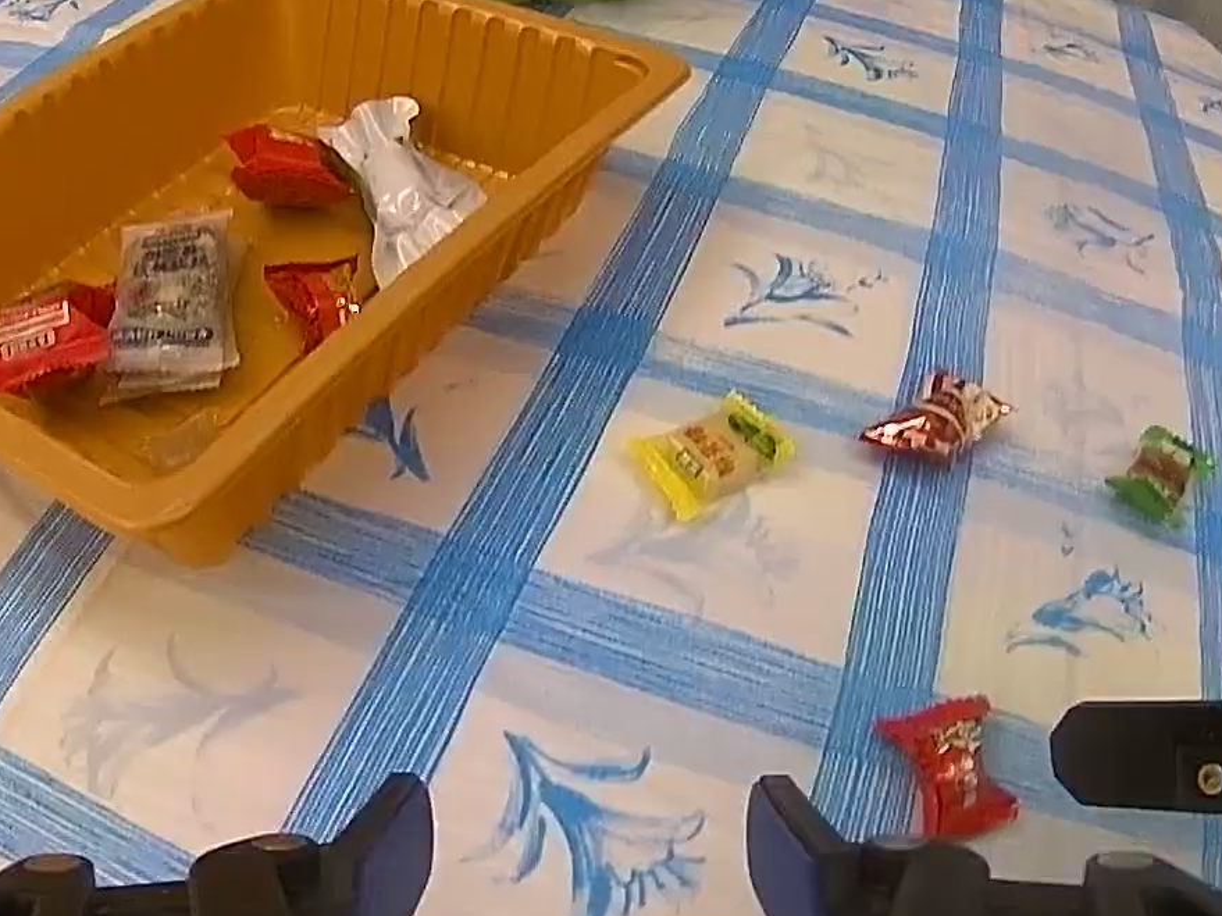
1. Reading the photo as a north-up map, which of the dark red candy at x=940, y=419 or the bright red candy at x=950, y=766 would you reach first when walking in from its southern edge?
the bright red candy
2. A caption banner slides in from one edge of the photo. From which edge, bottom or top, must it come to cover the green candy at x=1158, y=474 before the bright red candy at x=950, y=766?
top
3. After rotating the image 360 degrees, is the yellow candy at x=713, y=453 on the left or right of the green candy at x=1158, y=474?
left
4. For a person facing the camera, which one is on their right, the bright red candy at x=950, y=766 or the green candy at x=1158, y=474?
the bright red candy
